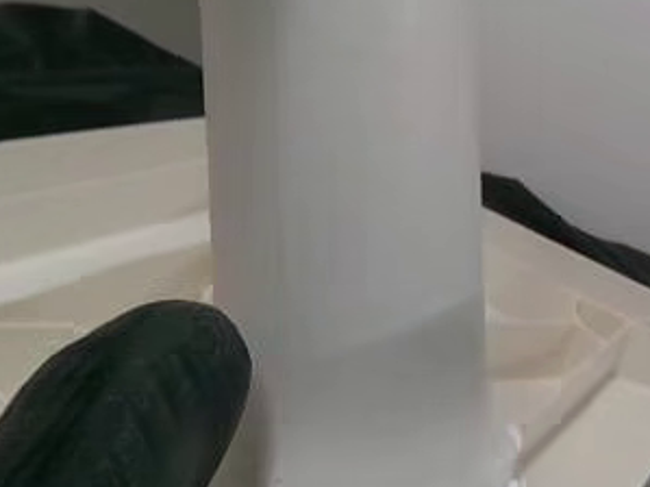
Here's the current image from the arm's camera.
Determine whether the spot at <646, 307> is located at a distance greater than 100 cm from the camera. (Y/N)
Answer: N
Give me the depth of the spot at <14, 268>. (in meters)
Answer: 0.39 m
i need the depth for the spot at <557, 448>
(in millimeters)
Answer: 366 mm
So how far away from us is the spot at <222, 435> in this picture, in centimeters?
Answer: 9 cm
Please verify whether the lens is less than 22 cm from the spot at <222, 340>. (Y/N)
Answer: Y
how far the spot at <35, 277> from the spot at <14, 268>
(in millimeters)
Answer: 11 mm
